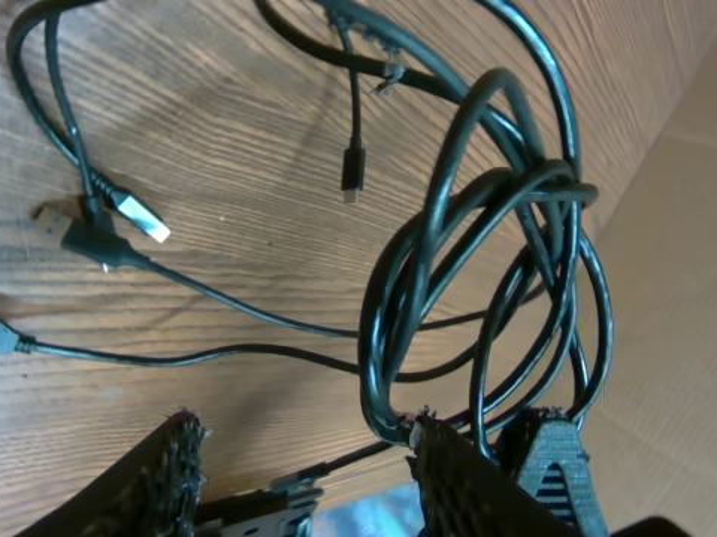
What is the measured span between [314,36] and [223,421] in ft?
0.850

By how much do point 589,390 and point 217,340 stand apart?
0.212m

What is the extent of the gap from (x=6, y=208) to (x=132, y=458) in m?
0.171

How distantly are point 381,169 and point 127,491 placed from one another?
29.9 cm

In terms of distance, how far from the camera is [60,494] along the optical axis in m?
0.270

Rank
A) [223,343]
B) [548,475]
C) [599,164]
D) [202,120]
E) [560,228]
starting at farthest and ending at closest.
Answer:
[599,164]
[223,343]
[202,120]
[548,475]
[560,228]

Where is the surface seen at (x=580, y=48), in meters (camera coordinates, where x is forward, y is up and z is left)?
(0.453, 0.198, -0.198)

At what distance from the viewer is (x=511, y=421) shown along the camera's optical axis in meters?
0.186

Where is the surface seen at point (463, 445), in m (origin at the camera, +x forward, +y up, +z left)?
(0.080, -0.029, -0.017)

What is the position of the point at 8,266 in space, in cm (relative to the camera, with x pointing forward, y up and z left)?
(19.8, 0.1, 15.3)

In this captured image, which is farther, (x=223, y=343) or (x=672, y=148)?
(x=672, y=148)

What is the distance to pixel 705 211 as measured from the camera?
0.658 meters

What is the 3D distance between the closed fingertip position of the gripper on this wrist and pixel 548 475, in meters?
0.123

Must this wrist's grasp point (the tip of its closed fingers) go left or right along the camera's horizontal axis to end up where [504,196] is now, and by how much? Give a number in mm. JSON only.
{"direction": "right", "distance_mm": 45}

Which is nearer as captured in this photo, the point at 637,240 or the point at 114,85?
the point at 114,85

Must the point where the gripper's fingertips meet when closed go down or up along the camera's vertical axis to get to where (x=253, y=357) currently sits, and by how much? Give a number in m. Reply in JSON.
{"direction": "down", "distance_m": 0.028}

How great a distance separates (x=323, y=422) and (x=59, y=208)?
304 mm

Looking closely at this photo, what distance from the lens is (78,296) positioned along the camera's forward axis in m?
0.226

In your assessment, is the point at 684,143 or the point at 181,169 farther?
the point at 684,143

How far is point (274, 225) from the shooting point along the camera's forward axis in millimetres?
294

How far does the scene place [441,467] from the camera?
0.080 meters

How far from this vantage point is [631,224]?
0.707 meters

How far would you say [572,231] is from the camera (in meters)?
0.153

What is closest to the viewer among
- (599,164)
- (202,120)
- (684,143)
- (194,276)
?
(202,120)

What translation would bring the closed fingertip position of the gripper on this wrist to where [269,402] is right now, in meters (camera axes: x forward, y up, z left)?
(0.274, -0.069, 0.059)

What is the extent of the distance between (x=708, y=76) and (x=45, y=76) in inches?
30.89

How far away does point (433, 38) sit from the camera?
1.039 ft
